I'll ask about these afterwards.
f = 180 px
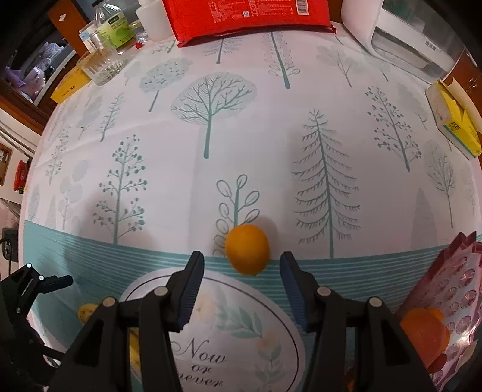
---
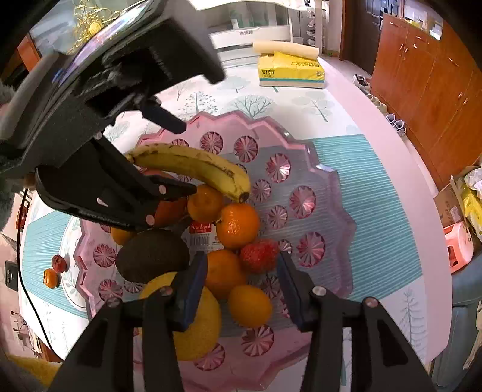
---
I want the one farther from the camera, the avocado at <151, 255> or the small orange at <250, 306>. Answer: avocado
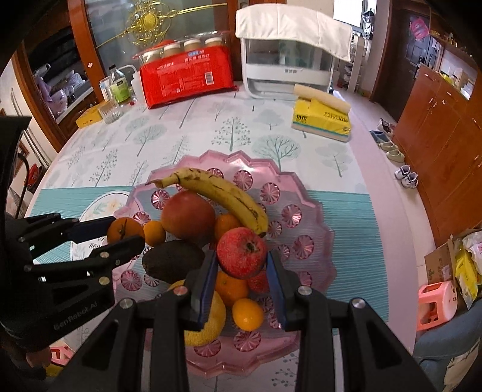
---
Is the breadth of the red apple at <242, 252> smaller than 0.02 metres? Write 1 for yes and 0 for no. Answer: 0
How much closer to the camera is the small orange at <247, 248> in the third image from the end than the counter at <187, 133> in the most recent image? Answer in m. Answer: 0.279
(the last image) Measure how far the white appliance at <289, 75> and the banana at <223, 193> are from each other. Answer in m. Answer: 0.386
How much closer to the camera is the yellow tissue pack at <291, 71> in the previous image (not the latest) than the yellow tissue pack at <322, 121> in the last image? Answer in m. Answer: 0.062
